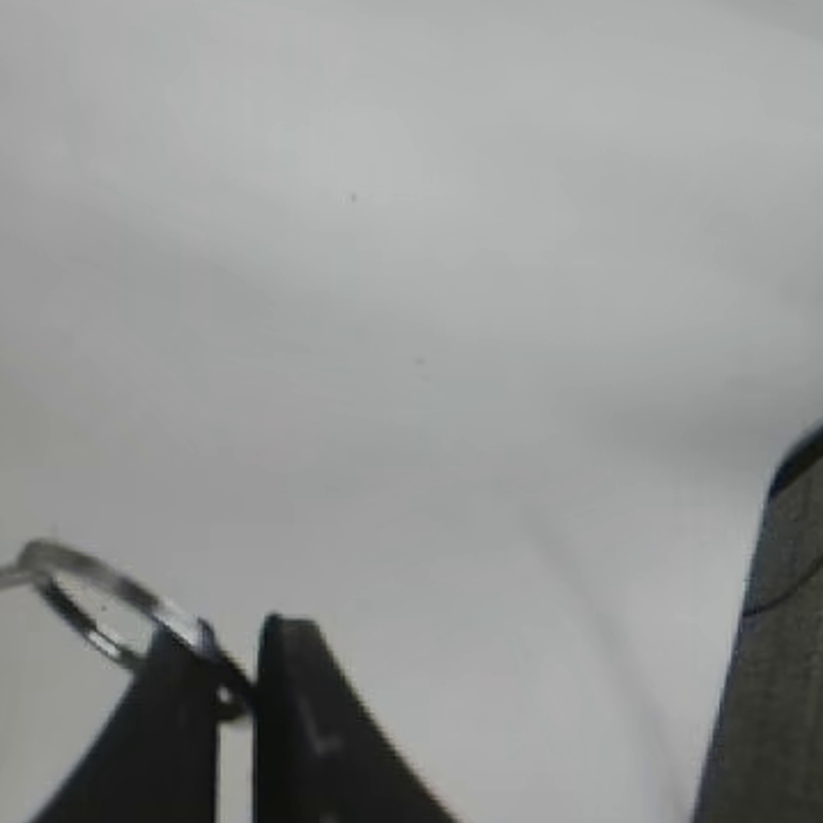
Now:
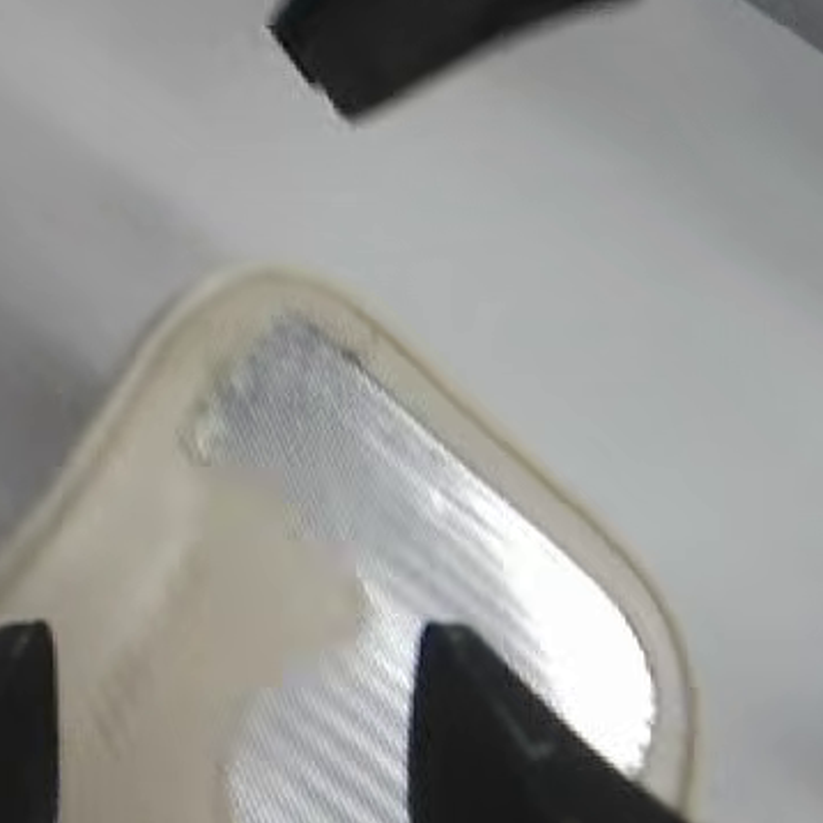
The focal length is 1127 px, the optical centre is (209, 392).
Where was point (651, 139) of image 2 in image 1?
out of view
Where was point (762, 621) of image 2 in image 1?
[572, 262]
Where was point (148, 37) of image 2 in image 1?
out of view
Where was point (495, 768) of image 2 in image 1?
on the gripper
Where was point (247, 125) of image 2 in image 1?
out of view
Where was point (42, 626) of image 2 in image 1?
on the gripper
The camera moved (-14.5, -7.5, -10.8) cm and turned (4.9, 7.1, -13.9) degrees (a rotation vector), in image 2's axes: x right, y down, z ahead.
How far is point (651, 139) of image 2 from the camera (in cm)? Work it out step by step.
Match in image 1: out of view, so can't triangulate
Depth by eye ≈ 56.6 cm
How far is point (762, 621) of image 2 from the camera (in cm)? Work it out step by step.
Match in image 1: (572, 262)
Lens distortion: small
Without the rotation = (572, 262) rotated by (-4.9, -7.1, 13.9) degrees = (432, 432)
Shift in x = 432 - 762 = -330 px
Pixels from centre = 432 - 209 = 223 px
Depth = (focal length * move right - pixels from centre * move ahead) / shift = (1127 * (-14.5) - 223 * (-10.8)) / (-330) = (-16341.5 - (-2408.4)) / (-330) = -13933.1 / (-330) = 42.2 cm
